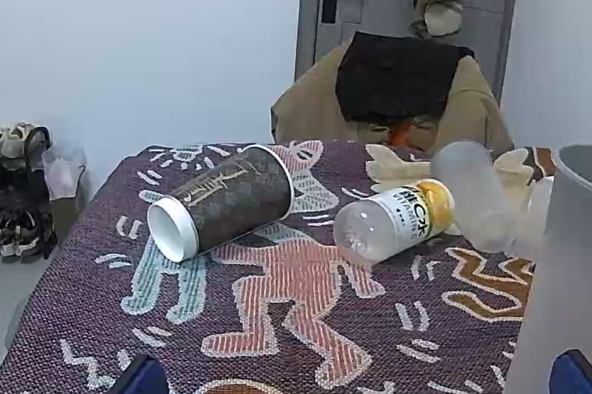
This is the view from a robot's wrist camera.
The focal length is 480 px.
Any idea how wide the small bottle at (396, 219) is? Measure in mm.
60 mm.
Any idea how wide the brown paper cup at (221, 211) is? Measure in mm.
73 mm.
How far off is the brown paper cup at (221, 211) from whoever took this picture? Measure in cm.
43.7 cm.
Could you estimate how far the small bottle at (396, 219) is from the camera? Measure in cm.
45.0 cm.
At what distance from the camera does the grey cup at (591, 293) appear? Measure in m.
0.199 m.
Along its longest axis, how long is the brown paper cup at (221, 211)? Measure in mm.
153 mm.
